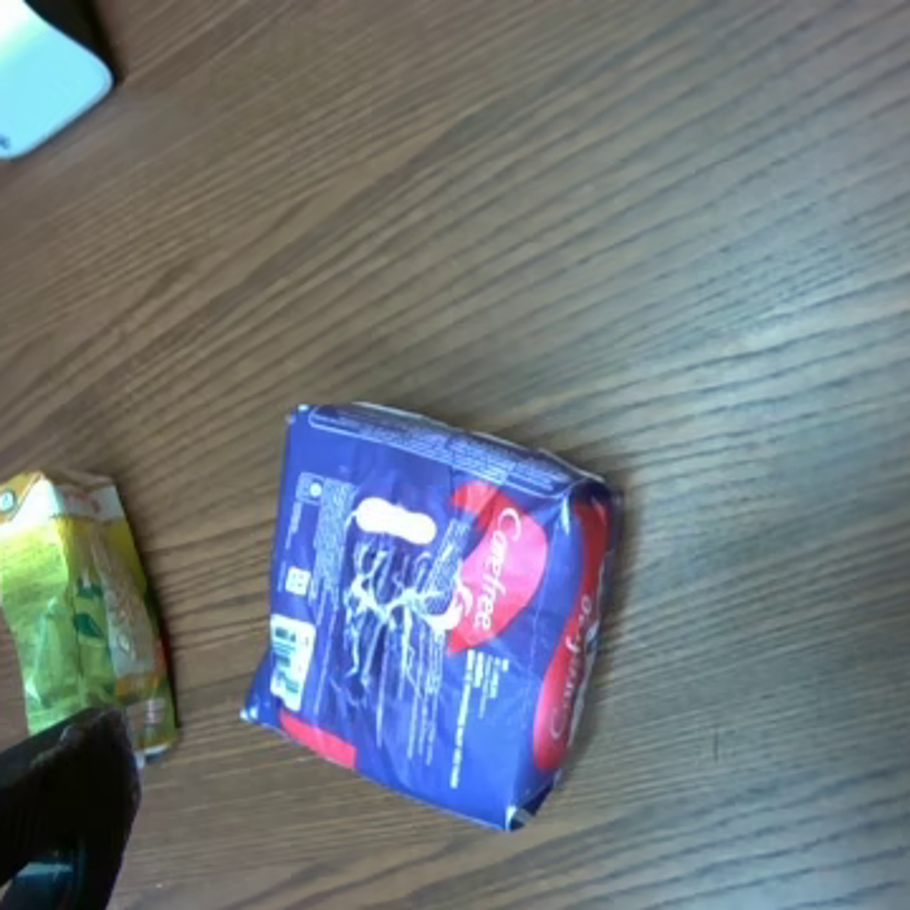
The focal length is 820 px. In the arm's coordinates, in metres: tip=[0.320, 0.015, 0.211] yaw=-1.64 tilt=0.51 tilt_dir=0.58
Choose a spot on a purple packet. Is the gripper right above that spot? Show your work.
Purple packet: at (446, 529)
Spot straight below the gripper: (719, 531)
Offset right in the image ≈ -0.083 m
Offset up in the image ≈ 0.004 m
Image right, in the arm's axes = (cos(yaw), sin(yaw)) = (cos(-1.64), sin(-1.64)) = (-0.069, -0.998)
Image up, in the arm's axes = (-sin(yaw), cos(yaw)) = (0.998, -0.069)
Move = offset right × image right + offset up × image up = -0.083 × (-0.069, -0.998) + 0.004 × (0.998, -0.069) = (0.010, 0.083) m
Target = tip + move = (0.320, 0.015) + (0.010, 0.083) = (0.330, 0.098) m
Length of the move = √(0.010² + 0.083²) = 0.084 m
Lined up (within 0.02 m)? 0.084 ≥ 0.02, so no
